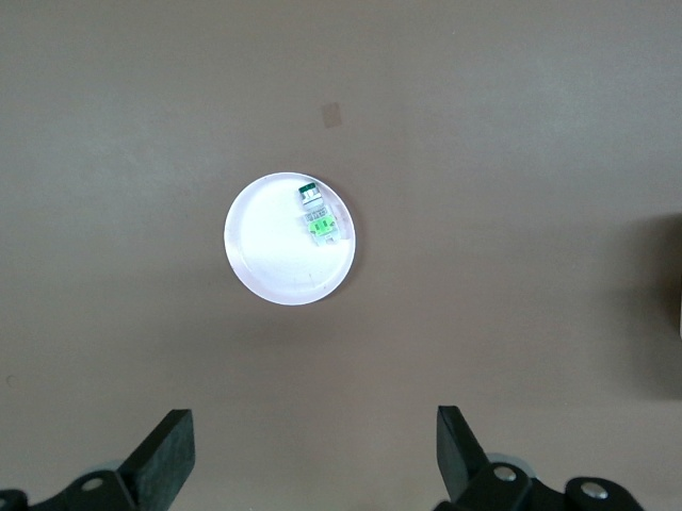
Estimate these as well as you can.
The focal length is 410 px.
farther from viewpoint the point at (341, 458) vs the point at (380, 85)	the point at (341, 458)
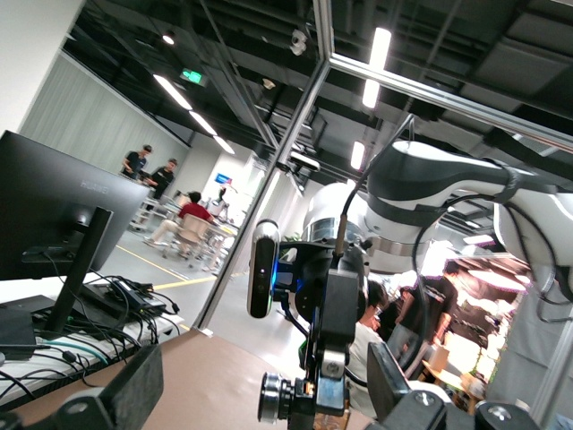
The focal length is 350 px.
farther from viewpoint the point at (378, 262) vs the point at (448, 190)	the point at (378, 262)
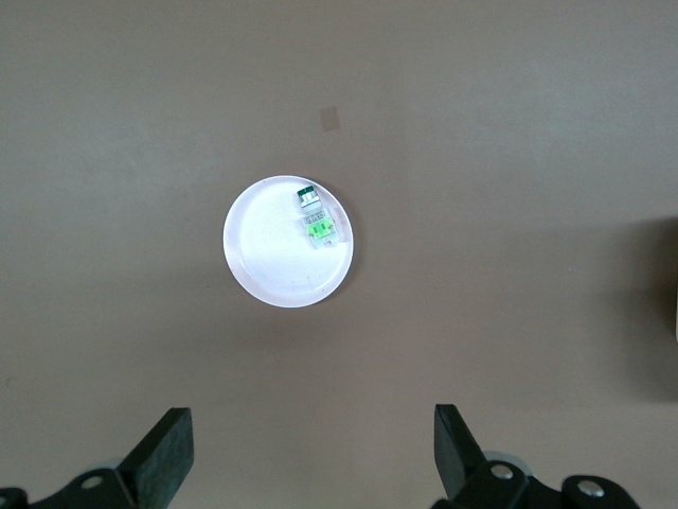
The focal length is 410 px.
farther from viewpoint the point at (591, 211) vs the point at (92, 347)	the point at (92, 347)
